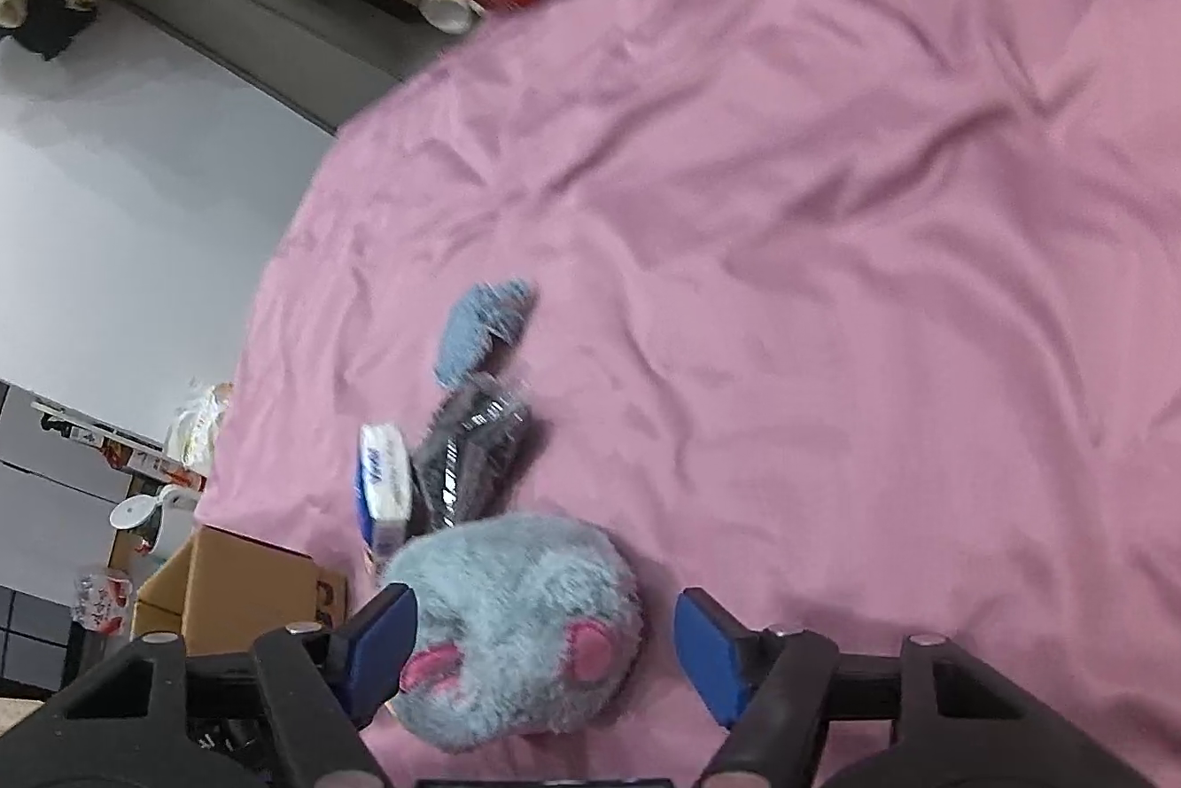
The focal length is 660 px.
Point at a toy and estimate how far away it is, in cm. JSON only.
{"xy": [528, 608], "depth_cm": 18.8}
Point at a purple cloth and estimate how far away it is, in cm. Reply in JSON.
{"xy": [863, 200], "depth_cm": 21.4}
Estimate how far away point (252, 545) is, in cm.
33.7
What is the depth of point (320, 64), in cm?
130.6
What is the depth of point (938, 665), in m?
0.08
